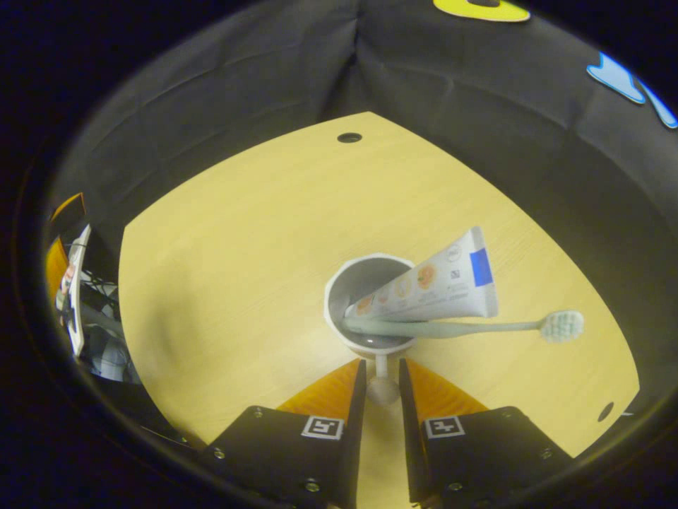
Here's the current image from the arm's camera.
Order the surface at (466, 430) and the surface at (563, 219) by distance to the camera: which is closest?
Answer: surface at (466, 430)
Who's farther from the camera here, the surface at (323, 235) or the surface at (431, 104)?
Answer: surface at (431, 104)
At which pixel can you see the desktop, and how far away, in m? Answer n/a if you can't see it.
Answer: (234, 247), 0.340 meters
